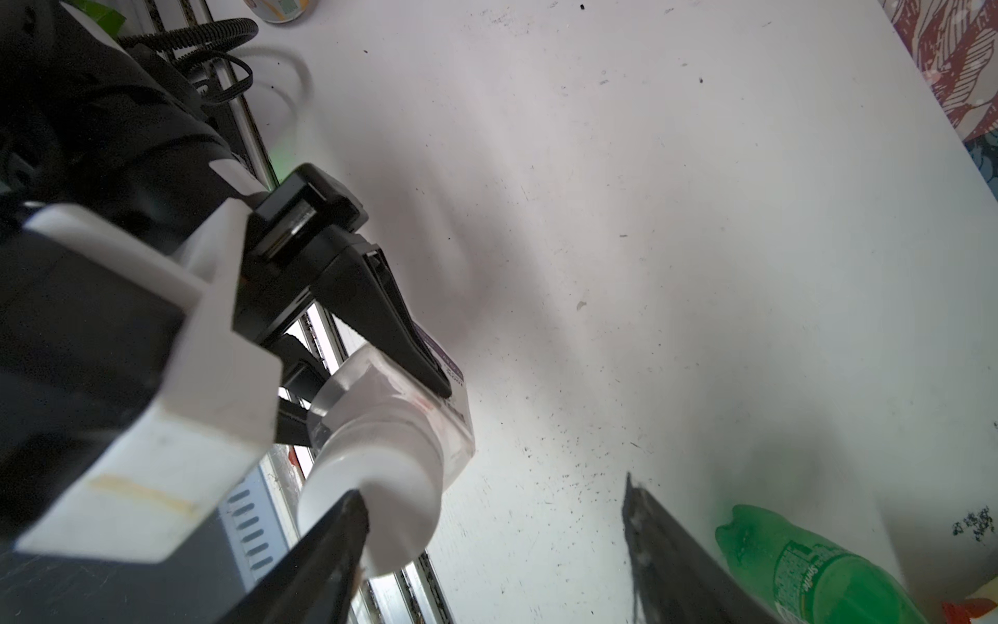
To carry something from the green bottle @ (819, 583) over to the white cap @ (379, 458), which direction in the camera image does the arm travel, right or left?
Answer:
left
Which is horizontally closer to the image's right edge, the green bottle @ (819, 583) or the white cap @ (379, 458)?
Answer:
the green bottle
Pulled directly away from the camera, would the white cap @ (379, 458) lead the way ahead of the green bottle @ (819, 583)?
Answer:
no
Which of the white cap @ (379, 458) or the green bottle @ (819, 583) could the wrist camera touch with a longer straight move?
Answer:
the green bottle
